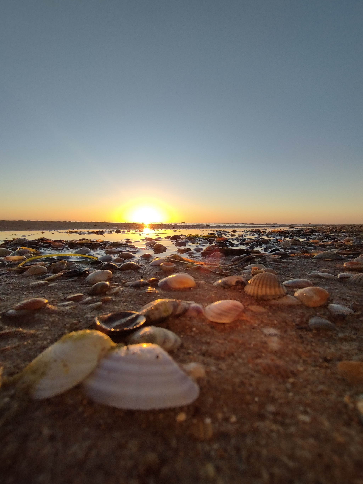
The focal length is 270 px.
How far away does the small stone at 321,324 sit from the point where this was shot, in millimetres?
131 mm
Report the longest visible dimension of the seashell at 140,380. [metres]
0.034 m
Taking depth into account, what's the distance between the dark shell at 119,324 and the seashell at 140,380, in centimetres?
3.6 cm
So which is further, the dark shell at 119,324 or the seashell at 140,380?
the dark shell
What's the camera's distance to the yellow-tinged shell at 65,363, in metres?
0.088 m
